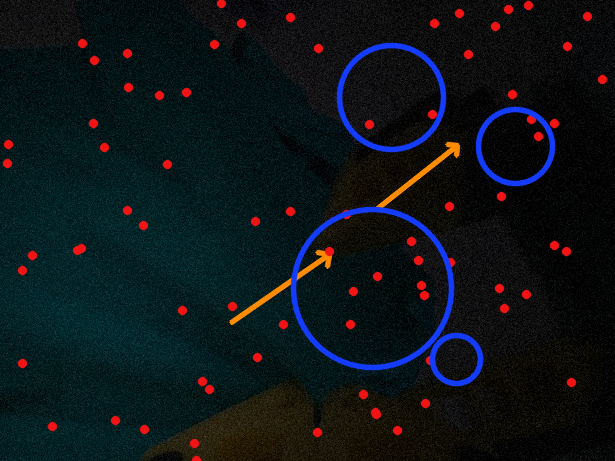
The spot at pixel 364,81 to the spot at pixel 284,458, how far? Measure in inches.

16.8 inches.

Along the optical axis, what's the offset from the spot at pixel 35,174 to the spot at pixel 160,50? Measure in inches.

2.0 inches.

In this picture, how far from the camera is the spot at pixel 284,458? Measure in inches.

2.5 inches.

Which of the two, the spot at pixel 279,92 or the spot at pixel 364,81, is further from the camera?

The spot at pixel 364,81.

